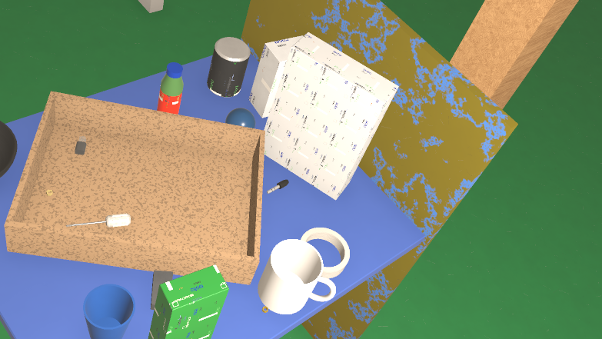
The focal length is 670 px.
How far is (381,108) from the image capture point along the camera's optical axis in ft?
3.73

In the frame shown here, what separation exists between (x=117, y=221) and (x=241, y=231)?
22.2 centimetres

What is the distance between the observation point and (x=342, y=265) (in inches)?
47.46

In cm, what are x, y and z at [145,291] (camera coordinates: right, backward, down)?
(-25.5, -109.7, 20.1)

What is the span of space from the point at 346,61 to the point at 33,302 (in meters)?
0.65

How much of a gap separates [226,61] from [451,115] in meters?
0.47

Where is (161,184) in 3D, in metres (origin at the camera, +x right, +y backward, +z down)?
(-0.259, -1.238, 0.028)

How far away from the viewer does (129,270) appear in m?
1.11

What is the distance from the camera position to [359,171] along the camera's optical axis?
4.589 feet

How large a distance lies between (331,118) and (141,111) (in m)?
0.35

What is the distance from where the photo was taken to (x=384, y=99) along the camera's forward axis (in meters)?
1.14

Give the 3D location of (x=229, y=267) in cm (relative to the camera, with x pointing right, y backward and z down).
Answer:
(-11.9, -111.3, 16.3)

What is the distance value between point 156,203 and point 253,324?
0.28m

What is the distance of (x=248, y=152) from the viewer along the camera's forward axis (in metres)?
1.33

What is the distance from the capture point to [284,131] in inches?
50.78

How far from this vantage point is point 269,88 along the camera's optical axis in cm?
136.4

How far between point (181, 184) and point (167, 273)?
0.20 m

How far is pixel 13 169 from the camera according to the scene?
1178 mm
